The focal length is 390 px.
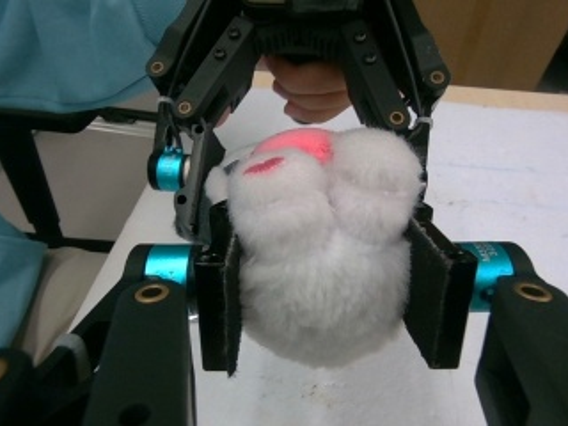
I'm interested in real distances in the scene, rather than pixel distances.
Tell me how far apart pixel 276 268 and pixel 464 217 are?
0.32 m

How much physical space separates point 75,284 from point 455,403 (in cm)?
41.6

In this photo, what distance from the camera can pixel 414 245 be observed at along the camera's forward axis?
87mm

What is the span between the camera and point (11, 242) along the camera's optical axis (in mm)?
433

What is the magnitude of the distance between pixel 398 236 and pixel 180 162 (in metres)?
0.09

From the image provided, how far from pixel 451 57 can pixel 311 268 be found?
77.63 inches

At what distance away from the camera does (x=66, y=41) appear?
0.950ft

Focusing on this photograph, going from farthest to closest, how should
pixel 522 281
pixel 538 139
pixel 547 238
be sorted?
pixel 538 139, pixel 547 238, pixel 522 281

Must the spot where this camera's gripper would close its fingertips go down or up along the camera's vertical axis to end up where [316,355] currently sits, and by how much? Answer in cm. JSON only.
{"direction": "down", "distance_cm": 2.6}

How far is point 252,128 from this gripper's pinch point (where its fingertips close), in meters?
0.35

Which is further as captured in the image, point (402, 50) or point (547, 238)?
point (547, 238)

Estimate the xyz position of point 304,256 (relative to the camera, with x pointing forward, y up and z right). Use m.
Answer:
(0.081, -0.009, 0.004)

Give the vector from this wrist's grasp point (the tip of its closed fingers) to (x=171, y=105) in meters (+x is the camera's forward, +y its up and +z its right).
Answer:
(0.035, 0.048, -0.050)

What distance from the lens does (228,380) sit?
245 millimetres

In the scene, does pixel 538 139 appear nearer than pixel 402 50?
No

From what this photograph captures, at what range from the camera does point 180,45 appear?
14.6cm

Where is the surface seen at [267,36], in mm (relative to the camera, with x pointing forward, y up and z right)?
(156, 72, -7)

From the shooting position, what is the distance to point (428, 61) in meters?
0.14

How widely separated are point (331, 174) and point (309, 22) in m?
0.08

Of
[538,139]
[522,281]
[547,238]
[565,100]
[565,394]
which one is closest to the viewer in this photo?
[565,394]

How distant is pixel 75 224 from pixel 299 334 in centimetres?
131.7

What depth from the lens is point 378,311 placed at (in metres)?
0.09

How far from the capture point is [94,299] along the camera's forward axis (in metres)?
0.28

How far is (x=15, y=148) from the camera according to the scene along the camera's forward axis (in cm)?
54.7

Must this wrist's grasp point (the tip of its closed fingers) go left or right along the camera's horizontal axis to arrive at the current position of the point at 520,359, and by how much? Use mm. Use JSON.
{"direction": "right", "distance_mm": 30}

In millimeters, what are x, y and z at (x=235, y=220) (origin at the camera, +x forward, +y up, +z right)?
(86, -2, -11)

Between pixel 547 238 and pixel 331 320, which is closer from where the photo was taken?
pixel 331 320
